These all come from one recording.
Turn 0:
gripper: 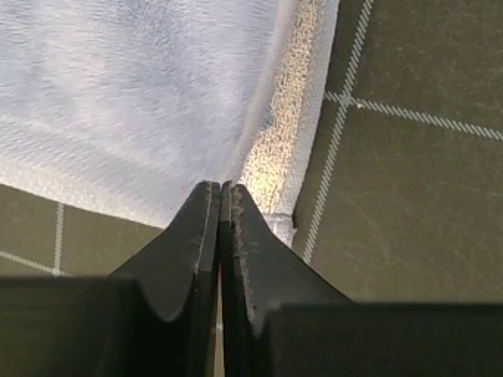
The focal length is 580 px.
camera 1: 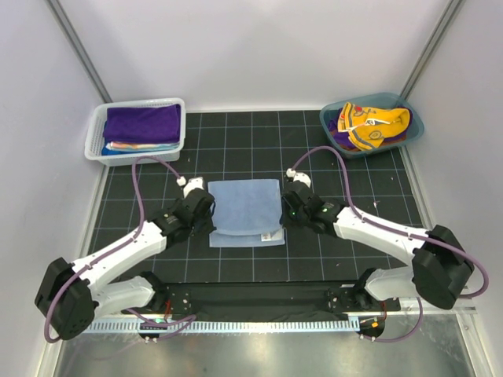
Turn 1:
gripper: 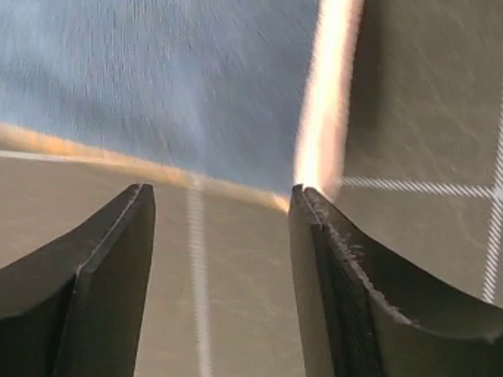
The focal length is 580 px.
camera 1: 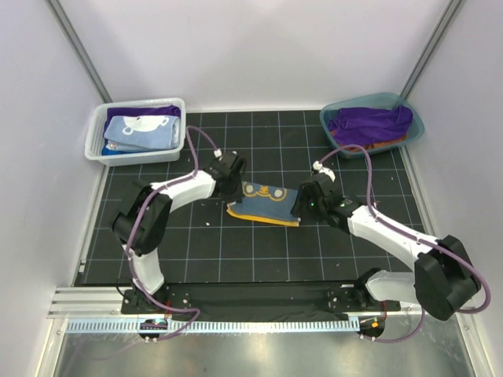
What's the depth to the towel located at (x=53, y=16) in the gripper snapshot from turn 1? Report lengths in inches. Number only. 7.5
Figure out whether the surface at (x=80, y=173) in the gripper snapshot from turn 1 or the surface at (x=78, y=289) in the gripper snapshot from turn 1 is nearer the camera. surface at (x=78, y=289) in the gripper snapshot from turn 1
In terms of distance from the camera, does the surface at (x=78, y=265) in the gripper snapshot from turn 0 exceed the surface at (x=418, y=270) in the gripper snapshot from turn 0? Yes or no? yes
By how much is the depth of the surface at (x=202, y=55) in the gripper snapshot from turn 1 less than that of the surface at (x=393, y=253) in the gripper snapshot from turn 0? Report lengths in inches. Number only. 1.5
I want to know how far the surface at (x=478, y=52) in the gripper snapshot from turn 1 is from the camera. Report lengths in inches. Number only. 6.7
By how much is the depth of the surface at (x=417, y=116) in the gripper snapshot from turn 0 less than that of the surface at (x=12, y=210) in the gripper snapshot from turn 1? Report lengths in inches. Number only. 2.1
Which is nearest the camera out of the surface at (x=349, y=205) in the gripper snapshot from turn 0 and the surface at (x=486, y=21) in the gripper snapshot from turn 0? surface at (x=486, y=21) in the gripper snapshot from turn 0
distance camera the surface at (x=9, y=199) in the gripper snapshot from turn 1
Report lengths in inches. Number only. 9.8
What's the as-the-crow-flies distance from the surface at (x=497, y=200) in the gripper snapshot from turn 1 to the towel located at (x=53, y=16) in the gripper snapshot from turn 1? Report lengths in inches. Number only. 6.2
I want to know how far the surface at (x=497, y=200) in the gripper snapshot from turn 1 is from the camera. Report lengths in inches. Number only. 7.2
